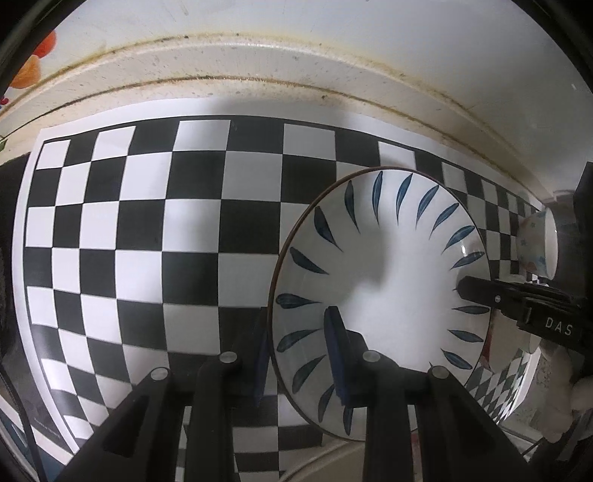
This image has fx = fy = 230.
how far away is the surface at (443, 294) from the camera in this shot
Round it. About 20 cm.
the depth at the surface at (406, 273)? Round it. About 20 cm.
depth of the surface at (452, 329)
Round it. About 19 cm.
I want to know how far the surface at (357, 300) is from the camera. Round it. About 20 cm.
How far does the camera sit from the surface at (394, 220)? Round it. About 19 cm.
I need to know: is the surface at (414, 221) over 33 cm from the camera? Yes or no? No.
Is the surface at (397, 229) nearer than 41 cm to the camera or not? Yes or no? Yes.
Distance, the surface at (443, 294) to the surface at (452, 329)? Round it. About 4 cm.
